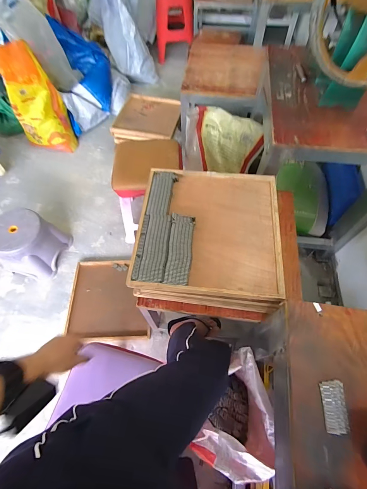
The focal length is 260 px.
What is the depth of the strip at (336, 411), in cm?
45.6
